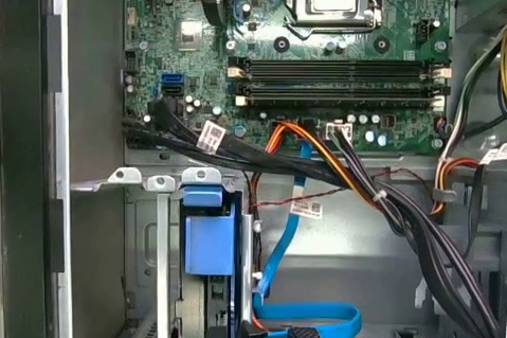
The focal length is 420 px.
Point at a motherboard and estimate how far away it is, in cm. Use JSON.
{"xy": [259, 25], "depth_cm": 31.9}
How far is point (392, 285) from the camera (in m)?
0.342
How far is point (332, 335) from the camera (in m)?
0.207
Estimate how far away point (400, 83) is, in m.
0.313
